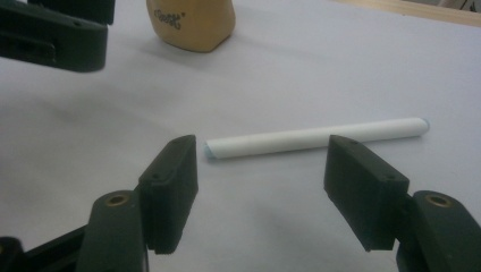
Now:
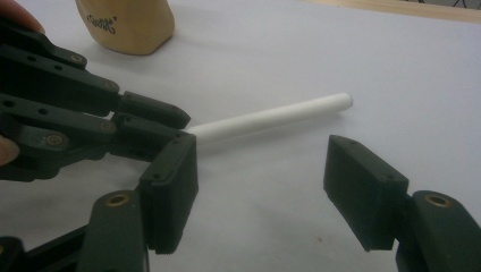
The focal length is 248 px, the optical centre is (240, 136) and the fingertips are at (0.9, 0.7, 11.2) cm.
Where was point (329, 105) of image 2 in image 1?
[398, 129]
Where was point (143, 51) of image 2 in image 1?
[203, 48]
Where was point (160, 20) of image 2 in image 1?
[223, 19]
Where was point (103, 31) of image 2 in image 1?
[169, 26]
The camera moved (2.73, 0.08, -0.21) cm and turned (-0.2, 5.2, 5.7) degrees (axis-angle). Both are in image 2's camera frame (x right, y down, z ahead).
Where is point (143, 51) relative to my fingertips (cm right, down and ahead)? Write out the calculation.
Match in image 1: (203, 48)
Lens distortion: small
Without the rotation = (203, 48) rotated by (0.2, -5.2, -5.7) degrees = (171, 51)
Parallax in x = 171 - 143 = 28 px
Pixels from centre = 171 - 240 = -69 px
Depth = (focal length · move right - pixels from centre · move ahead) / parallax = (248 · 2.73 - (-69) · (-0.21)) / 28 = (677.04 - 14.49) / 28 = 662.55 / 28 = 23.7 cm
Right of the camera = (x - centre x) · depth / focal length = (143 - 240) · 23.7 / 248 = -9.3 cm
Down from the camera = (y - centre y) · depth / focal length = (51 - 136) · 23.7 / 248 = -8.1 cm
From the fingertips = (right, down, depth) - fingertips = (-9.3, -8.1, 23.7) - (0.9, 0.7, 11.2) = (-10.2, -8.8, 12.5) cm
Would closing now pinch that exact spot? no
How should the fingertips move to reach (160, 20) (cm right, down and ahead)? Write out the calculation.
Match in image 1: (223, 19)
Lens distortion: small
Without the rotation = (223, 19) rotated by (0.2, -5.2, -5.7) degrees = (188, 20)
Parallax in x = 188 - 160 = 28 px
Pixels from centre = 188 - 240 = -52 px
Depth = (focal length · move right - pixels from centre · move ahead) / parallax = (248 · 2.73 - (-52) · (-0.21)) / 28 = (677.04 - 10.92) / 28 = 666.12 / 28 = 23.8 cm
Right of the camera = (x - centre x) · depth / focal length = (160 - 240) · 23.8 / 248 = -7.7 cm
Down from the camera = (y - centre y) · depth / focal length = (20 - 136) · 23.8 / 248 = -11.1 cm
From the fingertips = (right, down, depth) - fingertips = (-7.7, -11.1, 23.8) - (0.9, 0.7, 11.2) = (-8.6, -11.8, 12.6) cm
Would closing now pinch that exact spot? no
